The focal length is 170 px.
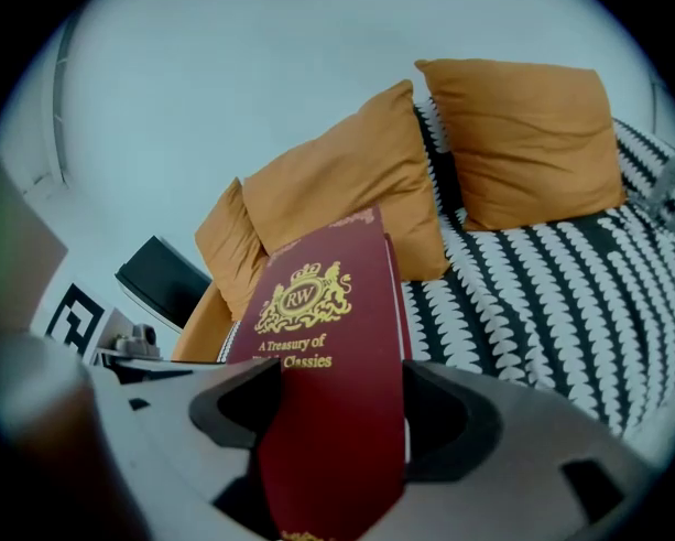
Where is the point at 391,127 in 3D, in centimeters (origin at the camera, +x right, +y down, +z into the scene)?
(7.8, -21.4, 19.7)

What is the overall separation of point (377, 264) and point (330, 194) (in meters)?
0.199

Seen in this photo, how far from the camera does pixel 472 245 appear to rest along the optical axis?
0.240m

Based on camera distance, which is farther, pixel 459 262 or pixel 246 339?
pixel 459 262

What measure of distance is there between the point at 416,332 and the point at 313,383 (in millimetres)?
184

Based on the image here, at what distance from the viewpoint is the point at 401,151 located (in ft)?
0.690

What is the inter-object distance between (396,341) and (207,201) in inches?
33.40

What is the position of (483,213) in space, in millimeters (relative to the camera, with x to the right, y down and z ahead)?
(278, -113, 246)

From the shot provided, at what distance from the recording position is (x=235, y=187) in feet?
1.596

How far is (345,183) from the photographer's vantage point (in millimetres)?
242

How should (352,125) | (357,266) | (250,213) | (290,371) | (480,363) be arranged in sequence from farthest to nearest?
(250,213), (352,125), (480,363), (357,266), (290,371)

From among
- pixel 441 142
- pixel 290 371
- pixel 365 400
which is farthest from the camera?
pixel 441 142

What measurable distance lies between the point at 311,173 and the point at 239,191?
0.384 m

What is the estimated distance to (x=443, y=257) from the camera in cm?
23.7

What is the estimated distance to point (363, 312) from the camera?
9.0 centimetres

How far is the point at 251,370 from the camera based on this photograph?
0.063 meters

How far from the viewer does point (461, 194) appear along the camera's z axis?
28.6cm

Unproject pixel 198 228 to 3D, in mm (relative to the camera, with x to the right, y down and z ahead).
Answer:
(-575, -179, 567)

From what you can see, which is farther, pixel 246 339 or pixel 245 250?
pixel 245 250

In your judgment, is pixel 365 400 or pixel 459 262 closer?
pixel 365 400

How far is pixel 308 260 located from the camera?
0.133m

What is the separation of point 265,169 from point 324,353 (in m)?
0.450

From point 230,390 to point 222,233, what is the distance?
0.596 m
